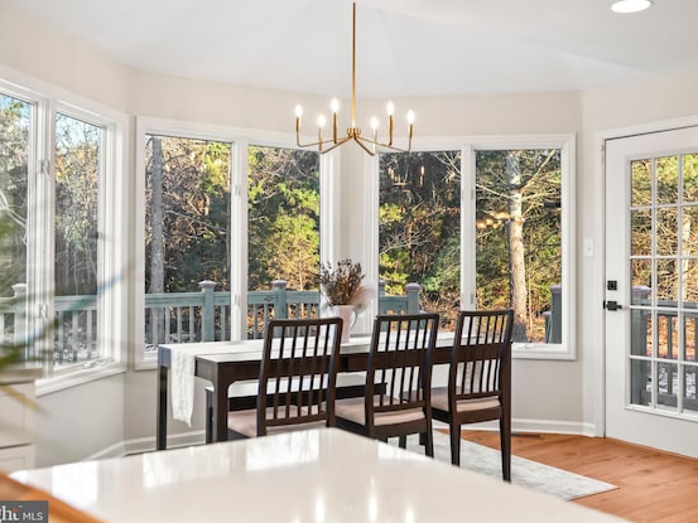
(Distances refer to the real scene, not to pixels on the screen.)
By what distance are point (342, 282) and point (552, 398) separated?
7.04 ft

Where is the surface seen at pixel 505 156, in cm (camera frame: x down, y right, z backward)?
(-79, 119, -544)

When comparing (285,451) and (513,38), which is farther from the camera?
(513,38)

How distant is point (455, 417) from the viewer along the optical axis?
377 centimetres

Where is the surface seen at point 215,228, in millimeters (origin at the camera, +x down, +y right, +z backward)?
(-231, -940, -5096)

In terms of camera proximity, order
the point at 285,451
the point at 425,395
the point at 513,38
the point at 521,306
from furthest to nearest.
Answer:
the point at 521,306, the point at 513,38, the point at 425,395, the point at 285,451

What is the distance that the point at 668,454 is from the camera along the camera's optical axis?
4.62 m

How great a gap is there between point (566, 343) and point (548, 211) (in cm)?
99

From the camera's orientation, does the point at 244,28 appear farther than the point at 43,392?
Yes

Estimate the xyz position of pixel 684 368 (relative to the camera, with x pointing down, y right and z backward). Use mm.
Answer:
(689, 2155, -4588)

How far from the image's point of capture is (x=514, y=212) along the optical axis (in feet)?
17.8

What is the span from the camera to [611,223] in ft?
16.5

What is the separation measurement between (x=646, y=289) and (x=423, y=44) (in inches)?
88.4

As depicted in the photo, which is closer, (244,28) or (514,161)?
(244,28)

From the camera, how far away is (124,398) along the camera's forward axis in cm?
464

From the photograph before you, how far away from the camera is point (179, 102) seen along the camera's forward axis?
15.9ft

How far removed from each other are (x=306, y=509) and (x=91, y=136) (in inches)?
156

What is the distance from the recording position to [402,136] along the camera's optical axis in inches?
216

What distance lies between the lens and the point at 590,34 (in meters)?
3.99

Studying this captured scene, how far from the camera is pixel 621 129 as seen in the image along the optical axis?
496 cm

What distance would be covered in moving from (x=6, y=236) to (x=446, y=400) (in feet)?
11.9

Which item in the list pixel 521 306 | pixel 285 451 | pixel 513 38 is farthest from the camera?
pixel 521 306

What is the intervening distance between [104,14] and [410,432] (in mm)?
2800
